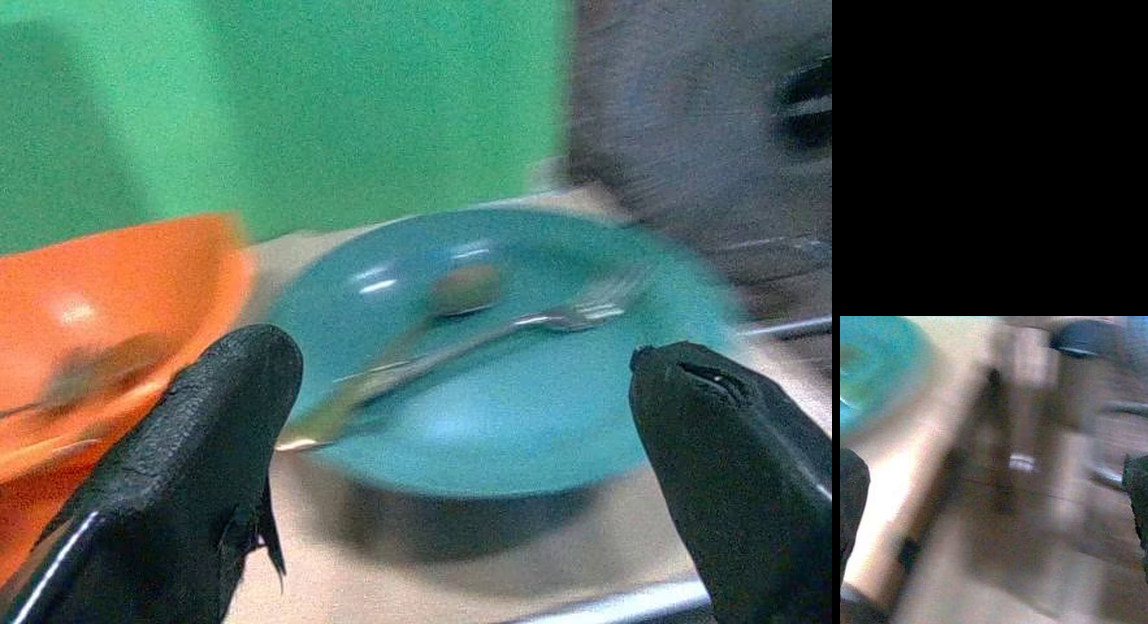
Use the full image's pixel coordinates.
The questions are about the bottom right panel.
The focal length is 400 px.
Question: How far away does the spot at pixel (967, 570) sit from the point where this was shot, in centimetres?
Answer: 91.2

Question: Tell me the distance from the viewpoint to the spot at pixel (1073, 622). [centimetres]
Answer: 84.4

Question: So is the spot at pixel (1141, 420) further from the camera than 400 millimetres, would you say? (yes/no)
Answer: yes

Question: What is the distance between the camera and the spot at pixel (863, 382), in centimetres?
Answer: 29.2

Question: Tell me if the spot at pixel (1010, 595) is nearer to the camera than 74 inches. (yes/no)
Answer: yes

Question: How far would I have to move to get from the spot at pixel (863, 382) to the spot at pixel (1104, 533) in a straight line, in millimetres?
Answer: 432

